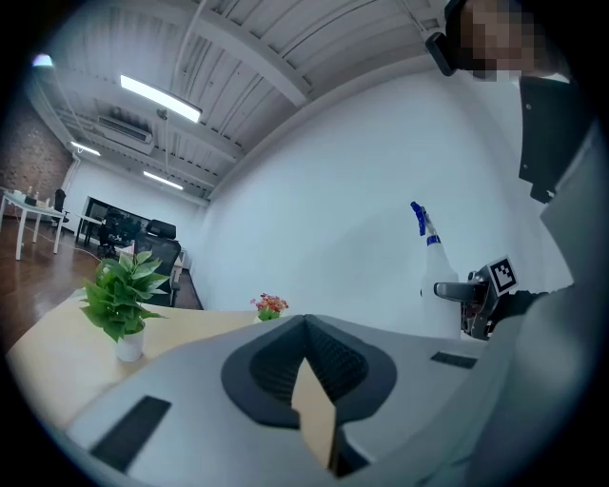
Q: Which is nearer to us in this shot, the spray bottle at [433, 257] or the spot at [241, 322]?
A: spray bottle at [433, 257]
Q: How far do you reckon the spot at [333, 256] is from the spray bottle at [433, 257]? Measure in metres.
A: 0.492
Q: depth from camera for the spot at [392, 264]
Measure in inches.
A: 20.4
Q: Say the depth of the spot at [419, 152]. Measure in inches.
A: 21.1
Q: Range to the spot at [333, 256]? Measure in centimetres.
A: 72.1
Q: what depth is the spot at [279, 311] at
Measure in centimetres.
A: 64.5
